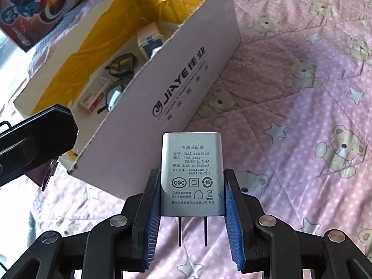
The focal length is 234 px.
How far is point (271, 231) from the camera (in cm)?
7.2
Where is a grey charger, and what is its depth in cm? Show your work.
Pixel: (192, 174)
Opposite edges: (161, 189), (223, 189)
Apparent size = 223 - 161 = 62 px
True size ~ 2.9 cm
Distance = focal length * true size / apparent size = 234 * 2.9 / 62 = 10.9 cm
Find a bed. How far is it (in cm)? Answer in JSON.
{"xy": [363, 100], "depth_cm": 25.2}
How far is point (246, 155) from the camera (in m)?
0.270
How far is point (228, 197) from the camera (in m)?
0.100
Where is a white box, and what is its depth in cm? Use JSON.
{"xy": [189, 81], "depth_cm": 28.3}
